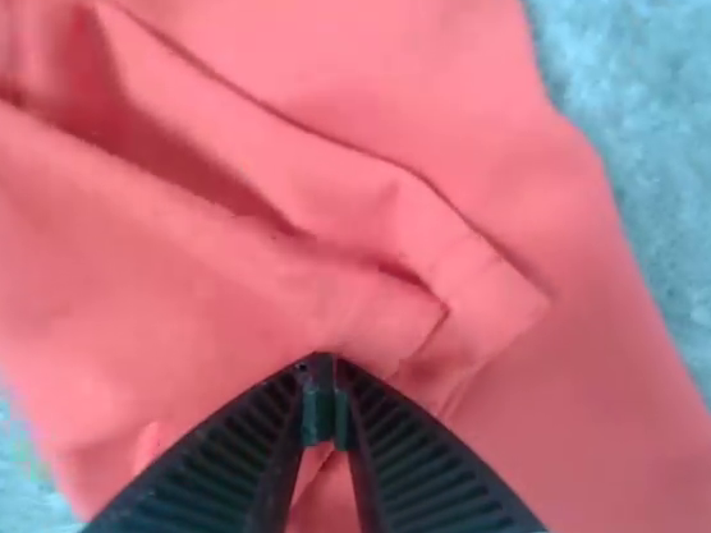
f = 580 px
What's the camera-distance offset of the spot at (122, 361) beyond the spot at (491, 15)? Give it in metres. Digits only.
0.022
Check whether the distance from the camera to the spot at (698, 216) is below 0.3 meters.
Yes.
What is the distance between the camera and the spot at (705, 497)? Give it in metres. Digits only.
0.139
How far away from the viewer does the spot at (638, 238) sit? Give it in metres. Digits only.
0.122
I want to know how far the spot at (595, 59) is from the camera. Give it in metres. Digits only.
0.110
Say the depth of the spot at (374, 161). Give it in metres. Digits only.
0.113
